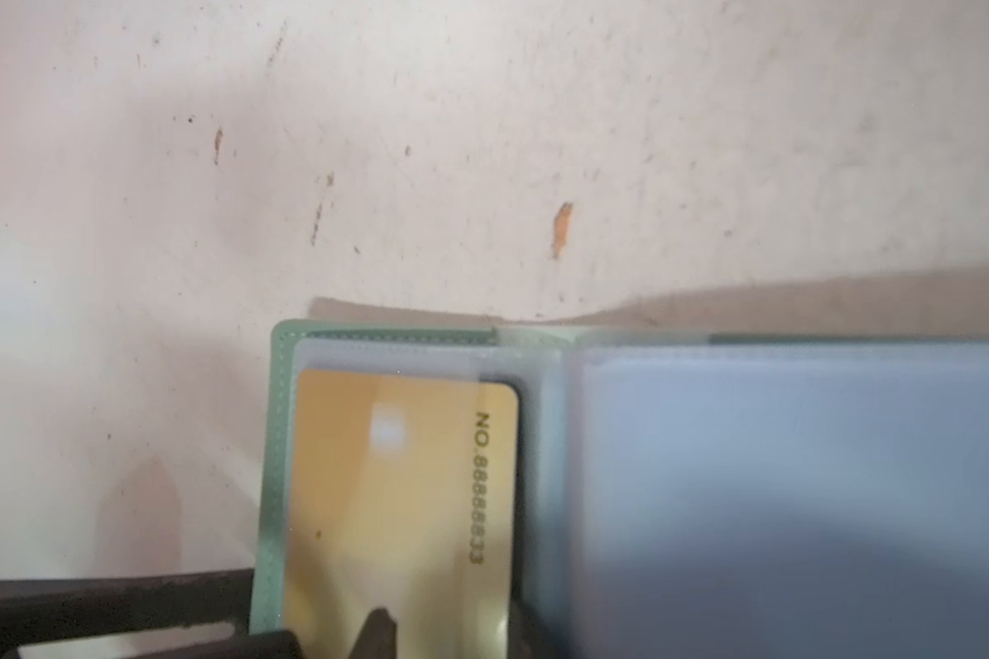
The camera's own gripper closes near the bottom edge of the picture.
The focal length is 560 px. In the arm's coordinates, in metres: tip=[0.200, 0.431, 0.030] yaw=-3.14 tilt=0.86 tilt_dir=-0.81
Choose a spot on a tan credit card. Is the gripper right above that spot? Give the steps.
Tan credit card: at (396, 497)
Spot straight below the gripper: (446, 632)
Offset right in the picture ≈ -0.011 m
Offset up in the picture ≈ 0.021 m
Picture right, in the arm's axes = (cos(yaw), sin(yaw)) = (cos(-3.14), sin(-3.14)) = (-1.000, -0.002)
Picture up, in the arm's axes = (-sin(yaw), cos(yaw)) = (0.002, -1.000)
Move = offset right × picture right + offset up × picture up = -0.011 × (-1.000, -0.002) + 0.021 × (0.002, -1.000) = (0.011, -0.021) m
New position = tip + move = (0.200, 0.431) + (0.011, -0.021) = (0.211, 0.410) m
Length of the move = √(0.011² + (-0.021)²) = 0.024 m
Lined up (within 0.02 m)? 0.024 ≥ 0.02, so no
